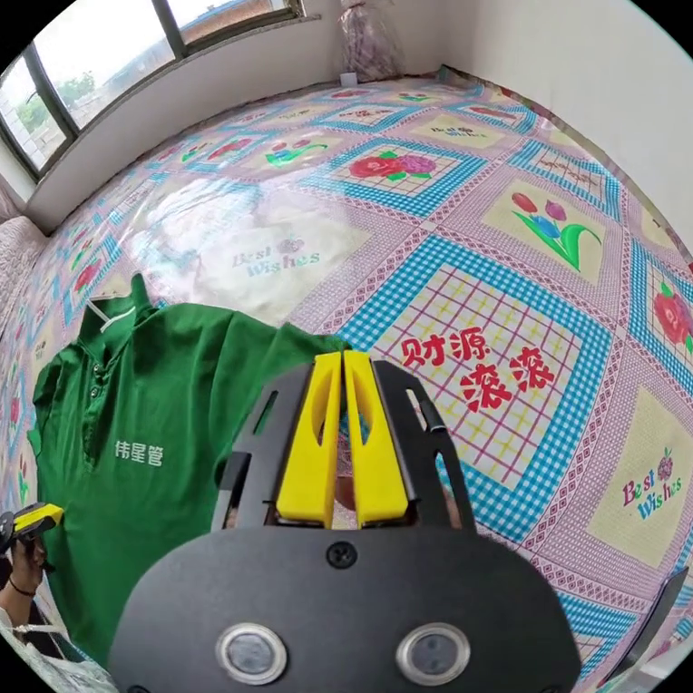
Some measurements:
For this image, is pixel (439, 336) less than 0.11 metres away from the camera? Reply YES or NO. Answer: NO
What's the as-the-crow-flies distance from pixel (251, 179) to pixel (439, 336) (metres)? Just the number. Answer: 0.499
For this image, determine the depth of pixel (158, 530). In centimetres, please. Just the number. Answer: 19.7
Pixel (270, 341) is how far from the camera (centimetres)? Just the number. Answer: 25.5
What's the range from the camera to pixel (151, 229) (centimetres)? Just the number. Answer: 46.4
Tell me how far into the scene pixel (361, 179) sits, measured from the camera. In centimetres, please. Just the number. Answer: 38.3
